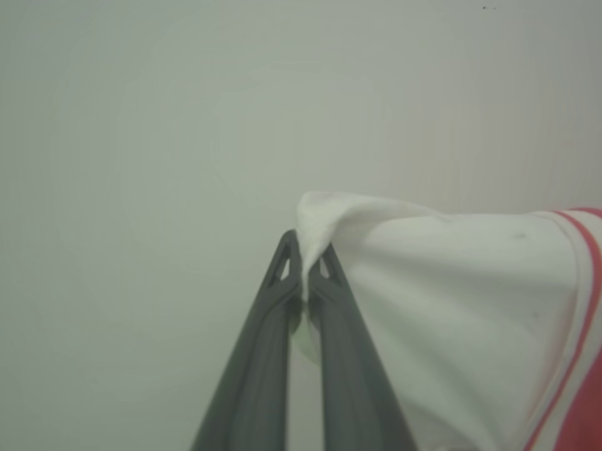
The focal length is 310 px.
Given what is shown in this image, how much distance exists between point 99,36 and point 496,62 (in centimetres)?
41.4

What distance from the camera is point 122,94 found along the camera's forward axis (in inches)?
12.57

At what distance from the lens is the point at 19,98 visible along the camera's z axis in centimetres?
31.3

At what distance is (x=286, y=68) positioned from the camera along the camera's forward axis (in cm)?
32.1

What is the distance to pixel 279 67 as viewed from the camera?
32.1 centimetres

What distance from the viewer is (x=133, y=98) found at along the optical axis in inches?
12.71

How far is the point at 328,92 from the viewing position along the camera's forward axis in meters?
0.329

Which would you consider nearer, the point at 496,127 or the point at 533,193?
the point at 533,193

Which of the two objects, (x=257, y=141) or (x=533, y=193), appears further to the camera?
(x=257, y=141)

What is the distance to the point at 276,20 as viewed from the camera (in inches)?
12.20

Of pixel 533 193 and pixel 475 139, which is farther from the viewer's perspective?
pixel 475 139

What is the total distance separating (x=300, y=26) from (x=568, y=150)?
1.062ft

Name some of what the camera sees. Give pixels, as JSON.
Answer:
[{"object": "garment", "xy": [484, 312]}]

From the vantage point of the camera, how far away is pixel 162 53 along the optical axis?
0.311 m

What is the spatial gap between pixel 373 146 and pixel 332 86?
7.9cm

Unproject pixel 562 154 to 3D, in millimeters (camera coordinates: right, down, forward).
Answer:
(289, -79, 316)

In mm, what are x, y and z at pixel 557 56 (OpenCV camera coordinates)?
(279, -185, 304)

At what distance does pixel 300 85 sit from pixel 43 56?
259 millimetres
